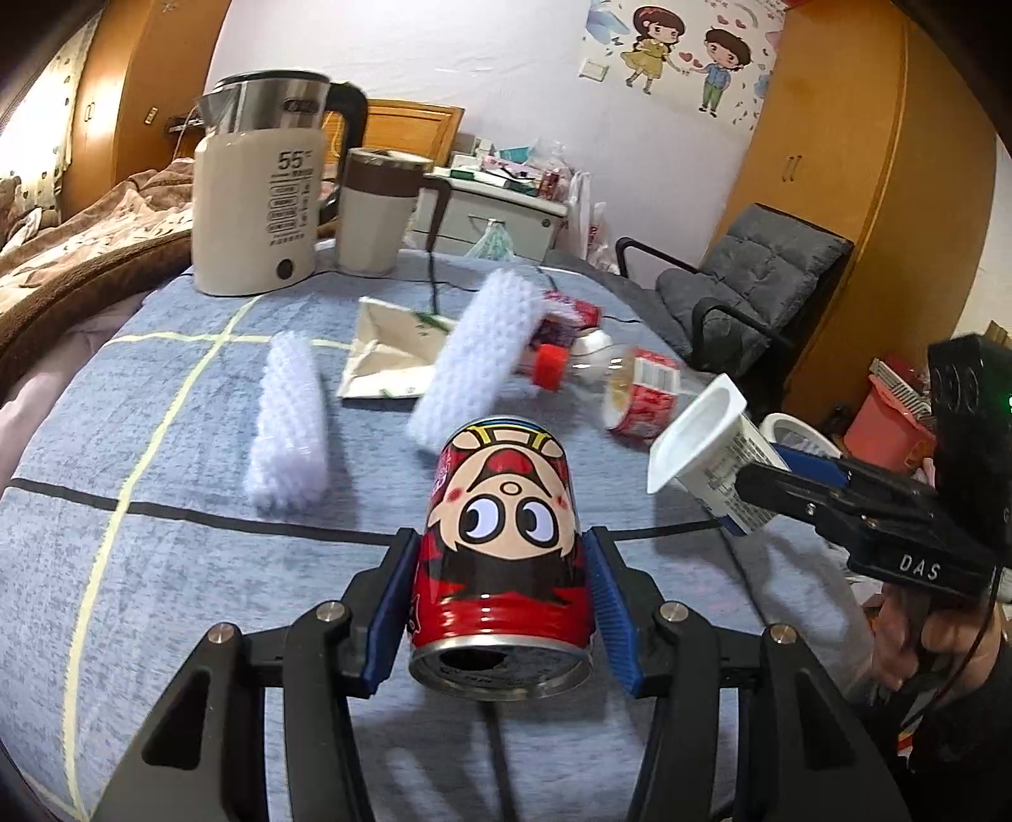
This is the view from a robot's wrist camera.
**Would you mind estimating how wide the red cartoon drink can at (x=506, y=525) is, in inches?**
1.8 in wide.

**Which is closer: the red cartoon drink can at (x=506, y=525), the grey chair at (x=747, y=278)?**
The red cartoon drink can is in front.

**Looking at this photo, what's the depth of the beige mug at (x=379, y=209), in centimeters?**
Somewhere near 32.9 cm.

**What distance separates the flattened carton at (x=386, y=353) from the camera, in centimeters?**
Estimated at 22.8 cm.

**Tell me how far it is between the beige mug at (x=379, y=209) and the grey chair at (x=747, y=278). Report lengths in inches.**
32.0 in

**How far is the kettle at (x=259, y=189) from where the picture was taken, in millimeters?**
That's 236 mm.

